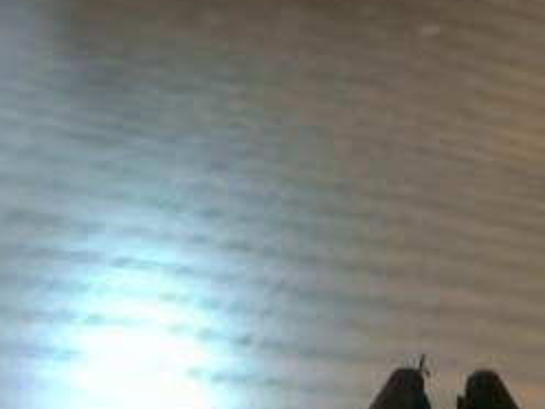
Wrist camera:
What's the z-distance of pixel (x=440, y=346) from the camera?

18.3 cm

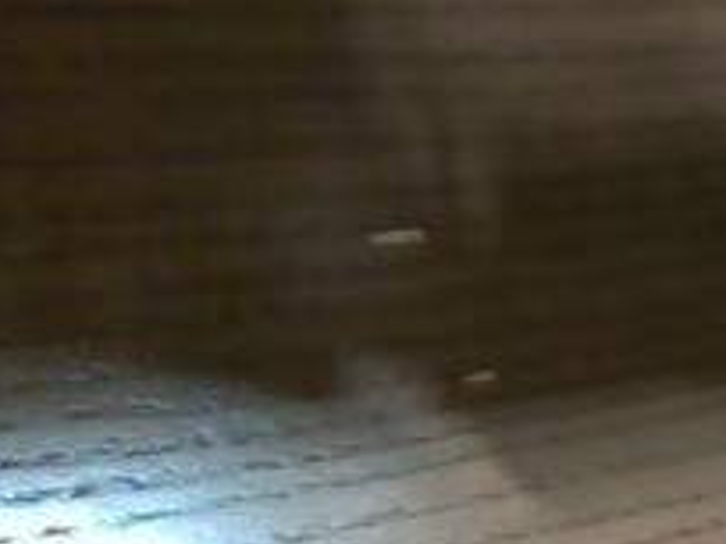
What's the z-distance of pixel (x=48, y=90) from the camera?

9.9 cm

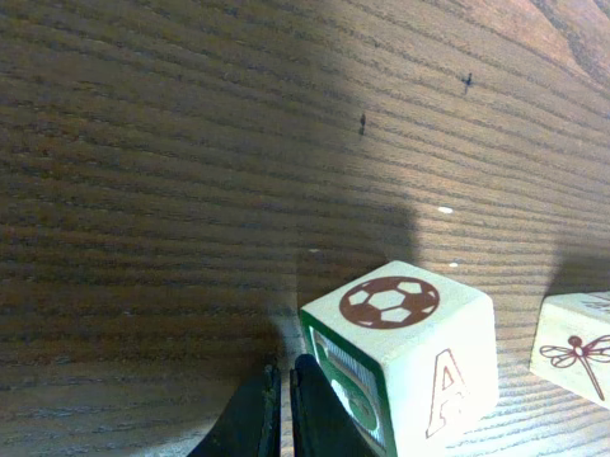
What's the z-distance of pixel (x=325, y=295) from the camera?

10.1 cm

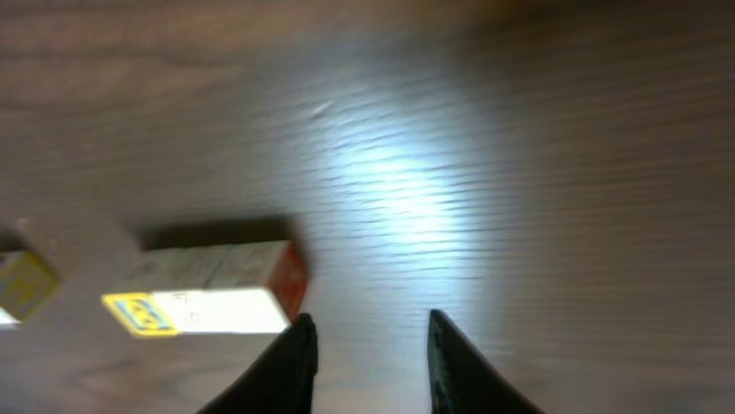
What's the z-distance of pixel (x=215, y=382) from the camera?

26.8 cm

